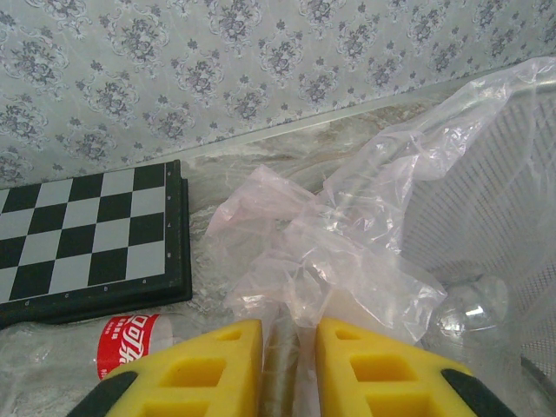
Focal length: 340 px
**Guess how far the chequered board located at x=87, y=230 is from the lens. Measure in inches.**
15.4

**If I drew a straight line from the chequered board located at x=87, y=230 to the point at x=393, y=199, how long would it be in inches?**
15.3

**How far off is the point at x=398, y=402 from whoever took this picture in inches?**
2.3

